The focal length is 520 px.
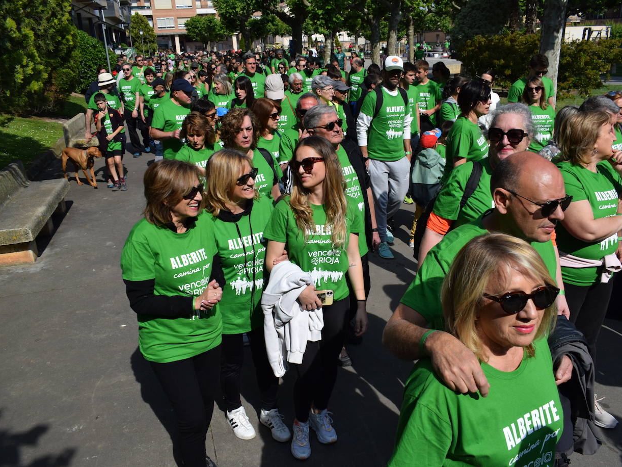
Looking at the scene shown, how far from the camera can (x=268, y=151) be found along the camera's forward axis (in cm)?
527

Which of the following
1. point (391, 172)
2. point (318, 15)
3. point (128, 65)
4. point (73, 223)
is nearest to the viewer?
point (391, 172)

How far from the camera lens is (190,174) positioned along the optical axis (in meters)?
2.92

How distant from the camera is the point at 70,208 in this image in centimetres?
942

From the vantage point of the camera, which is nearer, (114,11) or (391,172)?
(391,172)

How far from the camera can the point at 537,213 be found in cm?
225

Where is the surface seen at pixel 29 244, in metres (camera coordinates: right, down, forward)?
(-3.71, 0.14, 6.99)

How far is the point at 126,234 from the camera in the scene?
800 centimetres

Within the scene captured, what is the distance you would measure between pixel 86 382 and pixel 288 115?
15.4 ft

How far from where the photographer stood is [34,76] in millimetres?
7380

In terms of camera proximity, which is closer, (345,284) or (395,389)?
(345,284)

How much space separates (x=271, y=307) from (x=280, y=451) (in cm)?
108

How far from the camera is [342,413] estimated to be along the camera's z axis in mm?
3900

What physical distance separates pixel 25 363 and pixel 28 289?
1759 mm

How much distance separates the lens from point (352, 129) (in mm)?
7608

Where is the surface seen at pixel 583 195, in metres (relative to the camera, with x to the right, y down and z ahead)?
(1.66, -0.23, 3.15)

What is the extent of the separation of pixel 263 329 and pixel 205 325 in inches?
24.1

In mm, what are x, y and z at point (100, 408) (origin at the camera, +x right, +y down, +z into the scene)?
(-1612, 1335, 4050)

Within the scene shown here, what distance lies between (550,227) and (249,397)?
275 centimetres

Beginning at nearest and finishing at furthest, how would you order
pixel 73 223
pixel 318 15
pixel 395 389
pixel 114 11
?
pixel 395 389 → pixel 73 223 → pixel 318 15 → pixel 114 11

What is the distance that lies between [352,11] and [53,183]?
76.3 feet

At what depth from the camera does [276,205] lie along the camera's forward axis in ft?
10.7

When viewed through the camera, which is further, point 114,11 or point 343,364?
point 114,11
